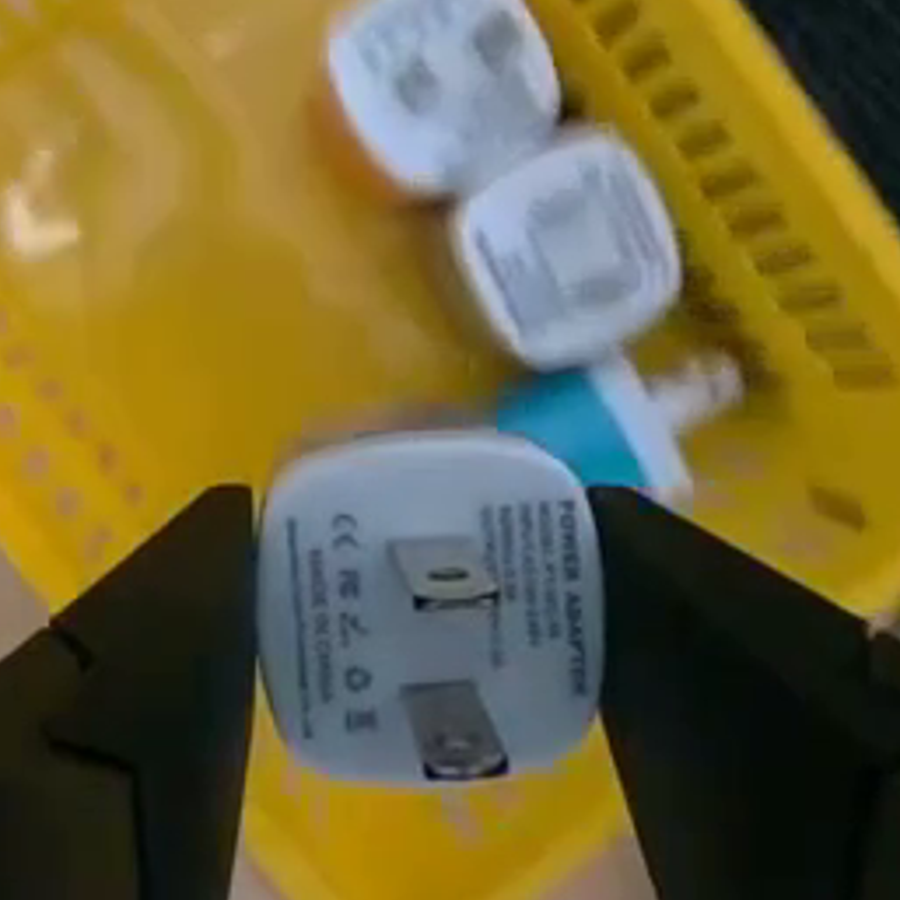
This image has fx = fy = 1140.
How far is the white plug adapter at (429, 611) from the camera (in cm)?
9.4
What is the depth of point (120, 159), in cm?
19.2
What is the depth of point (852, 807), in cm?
6.1
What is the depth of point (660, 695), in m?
0.085
